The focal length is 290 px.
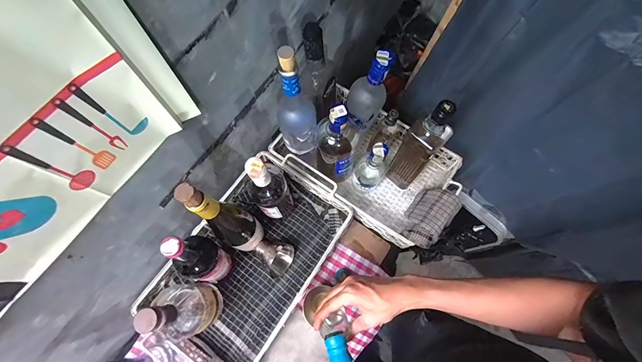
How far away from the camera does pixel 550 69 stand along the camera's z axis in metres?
0.500

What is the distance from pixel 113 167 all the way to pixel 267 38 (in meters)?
0.292

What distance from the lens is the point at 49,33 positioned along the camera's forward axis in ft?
0.732

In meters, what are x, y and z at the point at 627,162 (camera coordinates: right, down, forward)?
(0.529, -0.033, 0.503)

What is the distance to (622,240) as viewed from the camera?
60.6 centimetres

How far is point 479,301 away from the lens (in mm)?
414

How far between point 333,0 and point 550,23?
37.8 centimetres

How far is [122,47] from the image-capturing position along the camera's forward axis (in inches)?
10.96

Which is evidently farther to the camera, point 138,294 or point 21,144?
point 138,294

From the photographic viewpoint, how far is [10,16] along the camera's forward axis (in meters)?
0.199

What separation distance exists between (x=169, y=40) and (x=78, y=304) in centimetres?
40.8

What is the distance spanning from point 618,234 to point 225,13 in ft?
2.739

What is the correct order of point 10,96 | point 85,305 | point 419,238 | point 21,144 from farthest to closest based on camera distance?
point 419,238
point 85,305
point 21,144
point 10,96

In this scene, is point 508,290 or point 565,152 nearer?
point 508,290

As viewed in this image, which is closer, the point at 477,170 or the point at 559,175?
the point at 559,175

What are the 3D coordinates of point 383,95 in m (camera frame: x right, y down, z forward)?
(0.118, -0.162, 0.553)

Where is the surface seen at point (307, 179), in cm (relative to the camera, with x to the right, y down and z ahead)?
(-2.9, -0.4, 64.5)

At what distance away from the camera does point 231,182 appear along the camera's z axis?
0.628 metres

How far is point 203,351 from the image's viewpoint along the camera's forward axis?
57.6 cm

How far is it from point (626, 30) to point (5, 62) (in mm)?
688

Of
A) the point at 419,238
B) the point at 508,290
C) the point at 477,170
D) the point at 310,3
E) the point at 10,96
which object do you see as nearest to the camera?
the point at 10,96

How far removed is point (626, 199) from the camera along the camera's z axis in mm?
545

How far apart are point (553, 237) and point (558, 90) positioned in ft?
1.361
